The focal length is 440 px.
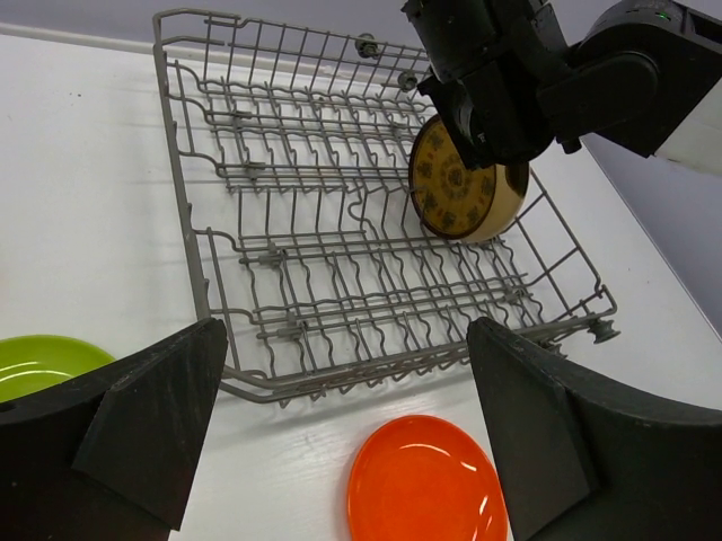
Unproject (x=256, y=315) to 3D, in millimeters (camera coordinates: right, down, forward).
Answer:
(-102, 36, 418)

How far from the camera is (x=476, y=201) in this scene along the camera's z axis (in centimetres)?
49.8

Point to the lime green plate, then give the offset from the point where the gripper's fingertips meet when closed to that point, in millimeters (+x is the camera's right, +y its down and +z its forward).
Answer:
(40, 361), offset (-239, 48, 181)

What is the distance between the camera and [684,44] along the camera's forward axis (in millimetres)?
207

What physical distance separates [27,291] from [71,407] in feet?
1.190

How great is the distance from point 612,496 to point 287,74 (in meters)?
0.662

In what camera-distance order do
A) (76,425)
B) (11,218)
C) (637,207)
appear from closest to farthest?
(76,425) → (11,218) → (637,207)

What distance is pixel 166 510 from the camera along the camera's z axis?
106 millimetres

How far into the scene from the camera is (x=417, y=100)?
0.709m

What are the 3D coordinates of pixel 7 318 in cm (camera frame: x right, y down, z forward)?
(-28.1, 3.3, 34.3)

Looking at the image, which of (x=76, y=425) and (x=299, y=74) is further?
(x=299, y=74)

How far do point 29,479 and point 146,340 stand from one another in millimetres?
338

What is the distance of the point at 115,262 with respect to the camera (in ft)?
1.310

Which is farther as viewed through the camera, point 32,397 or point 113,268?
point 113,268

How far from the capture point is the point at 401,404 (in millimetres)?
428

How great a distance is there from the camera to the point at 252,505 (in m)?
0.338

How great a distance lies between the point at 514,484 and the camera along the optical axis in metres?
0.108

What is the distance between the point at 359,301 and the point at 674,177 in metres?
0.655
